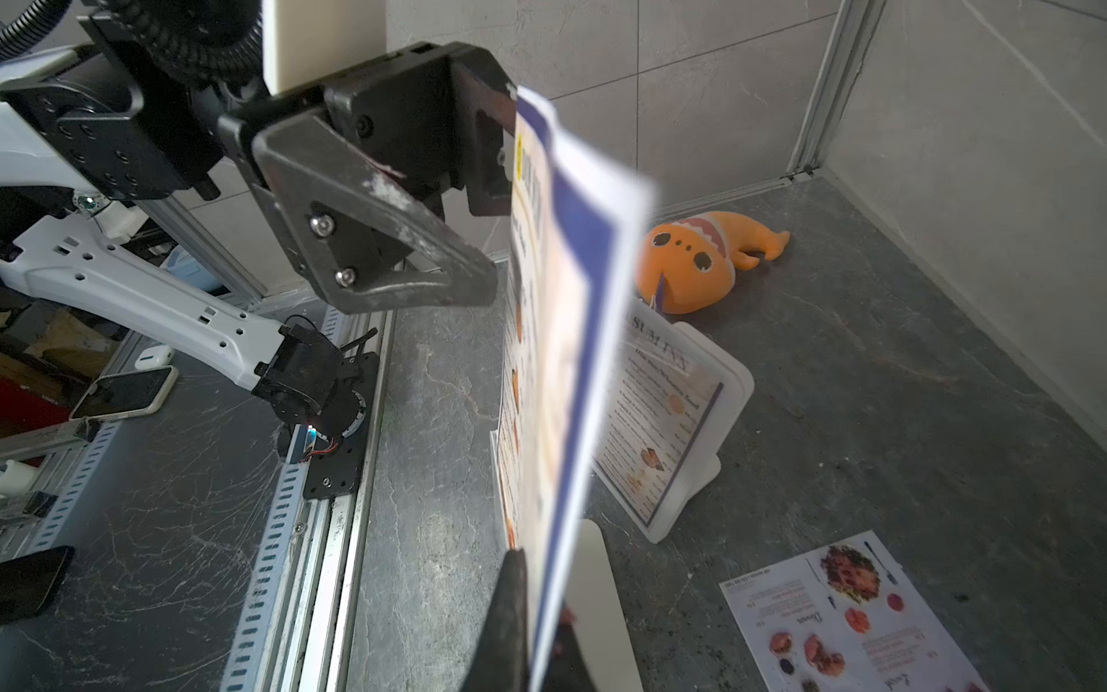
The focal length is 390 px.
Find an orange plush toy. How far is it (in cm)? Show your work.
Pixel: (693, 253)
Edges: (701, 214), (723, 296)
Span in the image = sqrt((723 - 701)^2 + (296 - 214)^2) = 85 px
True span: about 10.1 cm
Depth = focal length * true span / span in the image = 390 * 10.1 / 85 = 46.3 cm
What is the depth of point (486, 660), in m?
0.062
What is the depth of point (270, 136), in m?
0.118
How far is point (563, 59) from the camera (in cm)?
52.9
